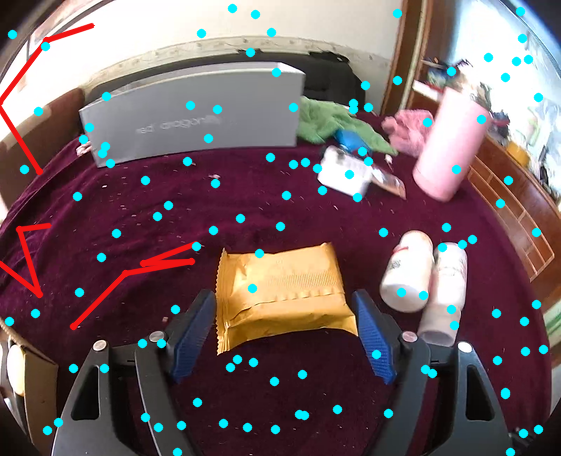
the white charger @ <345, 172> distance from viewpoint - 19.0 centimetres
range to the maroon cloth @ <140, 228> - 15.5 centimetres
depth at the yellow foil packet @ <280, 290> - 10.5 centimetres
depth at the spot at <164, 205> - 17.5 centimetres
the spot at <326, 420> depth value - 8.2 centimetres
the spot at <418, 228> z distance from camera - 18.1 centimetres
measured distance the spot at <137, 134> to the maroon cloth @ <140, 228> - 13.2 centimetres
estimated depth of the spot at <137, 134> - 19.3 centimetres
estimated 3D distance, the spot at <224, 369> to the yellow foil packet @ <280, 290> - 5.5 centimetres
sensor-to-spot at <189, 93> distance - 17.4 centimetres
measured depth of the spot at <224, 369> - 9.8 centimetres
